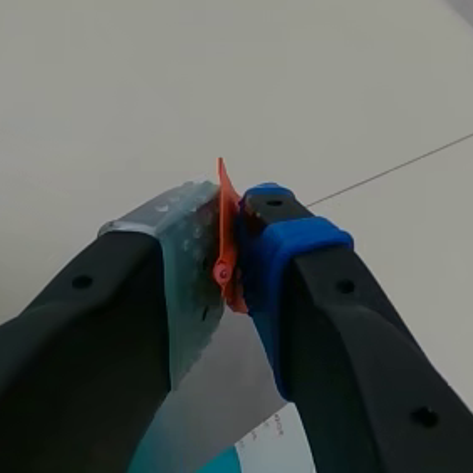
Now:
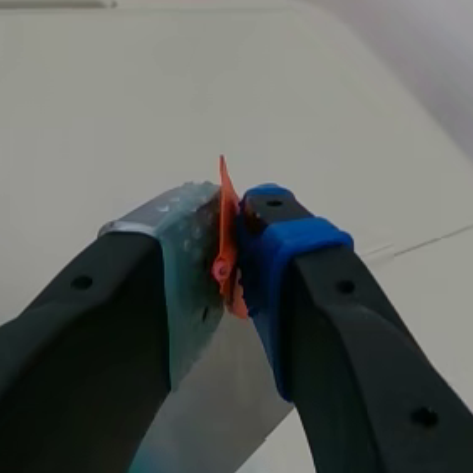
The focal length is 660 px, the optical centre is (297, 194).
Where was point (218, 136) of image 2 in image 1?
[225, 45]
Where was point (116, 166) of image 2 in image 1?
[119, 85]
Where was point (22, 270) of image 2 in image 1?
[31, 200]
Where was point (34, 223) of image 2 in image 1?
[38, 151]
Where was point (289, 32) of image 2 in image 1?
out of view
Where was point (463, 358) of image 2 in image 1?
out of view
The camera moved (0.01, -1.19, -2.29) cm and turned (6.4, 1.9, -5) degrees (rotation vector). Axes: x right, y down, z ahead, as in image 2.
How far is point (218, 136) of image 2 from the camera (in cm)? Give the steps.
In image 1: (225, 45)
Lens distortion: small
Corrected for the turn = (225, 45) rotated by (-6.4, -1.9, 5) degrees = (214, 114)
Parallax in y = 114 - 136 = -22 px
Pixels from centre = 114 - 194 = -80 px
Depth = (focal length * move down - pixels from centre * move ahead) / parallax = (660 * (-1.19) - (-80) * (-2.29)) / (-22) = (-785.4 - 183.2) / (-22) = -968.6 / (-22) = 44.0 cm
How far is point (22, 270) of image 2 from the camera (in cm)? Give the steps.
In image 1: (31, 200)
Lens distortion: small
Corrected for the turn = (31, 200) rotated by (-6.4, -1.9, 5) degrees = (1, 250)
Parallax in x = 1 - 22 = -21 px
Pixels from centre = 1 - 297 = -296 px
Depth = (focal length * move right - pixels from centre * move ahead) / parallax = (660 * 0.01 - (-296) * (-2.29)) / (-21) = (6.6 - 677.84) / (-21) = -671.24 / (-21) = 32.0 cm
